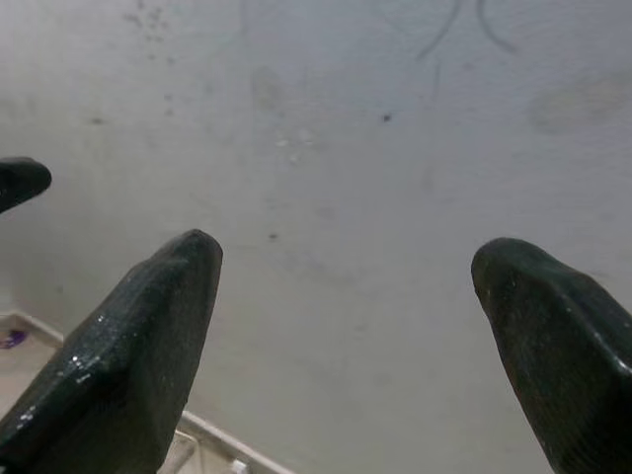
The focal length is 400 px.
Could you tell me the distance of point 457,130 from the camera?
384mm

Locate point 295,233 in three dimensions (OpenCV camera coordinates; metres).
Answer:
(-0.024, 0.001, 0.546)

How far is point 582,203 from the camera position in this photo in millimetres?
349

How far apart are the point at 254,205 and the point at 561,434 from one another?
20.43 inches

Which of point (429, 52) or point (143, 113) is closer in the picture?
point (429, 52)

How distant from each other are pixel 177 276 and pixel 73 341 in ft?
0.07

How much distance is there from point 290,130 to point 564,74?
0.936ft

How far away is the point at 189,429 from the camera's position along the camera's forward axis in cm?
93.3

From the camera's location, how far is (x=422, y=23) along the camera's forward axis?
368 mm

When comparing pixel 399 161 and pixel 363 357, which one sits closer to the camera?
pixel 399 161

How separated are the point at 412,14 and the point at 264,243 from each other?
34.8 cm

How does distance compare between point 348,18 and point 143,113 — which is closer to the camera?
point 348,18

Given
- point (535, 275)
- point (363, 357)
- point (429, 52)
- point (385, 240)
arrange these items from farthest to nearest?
1. point (363, 357)
2. point (385, 240)
3. point (429, 52)
4. point (535, 275)

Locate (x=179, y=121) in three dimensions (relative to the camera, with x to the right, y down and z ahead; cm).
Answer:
(-19.8, -16.4, 59.1)

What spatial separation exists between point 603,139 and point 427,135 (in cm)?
14.7

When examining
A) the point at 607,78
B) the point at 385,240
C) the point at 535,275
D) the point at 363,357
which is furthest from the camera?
the point at 363,357

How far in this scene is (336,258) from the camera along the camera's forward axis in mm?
523

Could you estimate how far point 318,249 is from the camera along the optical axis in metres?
0.53

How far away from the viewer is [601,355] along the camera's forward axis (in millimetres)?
60

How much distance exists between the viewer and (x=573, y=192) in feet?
1.15

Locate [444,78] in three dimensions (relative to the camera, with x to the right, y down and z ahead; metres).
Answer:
(0.124, -0.145, 0.374)

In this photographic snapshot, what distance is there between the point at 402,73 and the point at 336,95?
0.08 metres

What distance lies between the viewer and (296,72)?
17.96 inches
